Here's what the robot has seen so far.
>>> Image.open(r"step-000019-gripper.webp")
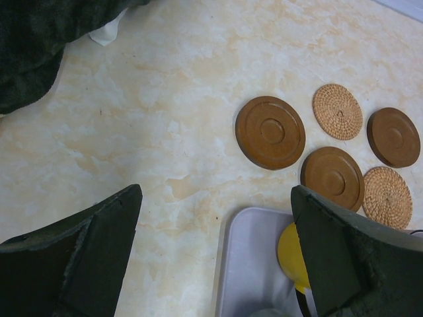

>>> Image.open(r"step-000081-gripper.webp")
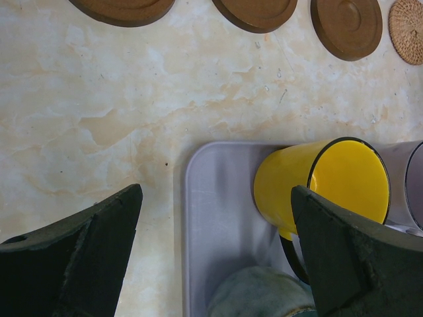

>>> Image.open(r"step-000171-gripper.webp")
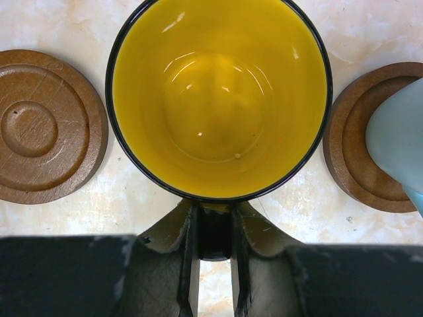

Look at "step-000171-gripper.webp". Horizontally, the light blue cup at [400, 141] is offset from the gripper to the right.
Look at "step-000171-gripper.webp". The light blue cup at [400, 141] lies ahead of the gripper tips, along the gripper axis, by 2.1 centimetres.
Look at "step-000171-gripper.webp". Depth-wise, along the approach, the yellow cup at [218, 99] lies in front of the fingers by 4.4 centimetres.
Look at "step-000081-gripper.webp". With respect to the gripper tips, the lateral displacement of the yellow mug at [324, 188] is 11.3 centimetres to the right.
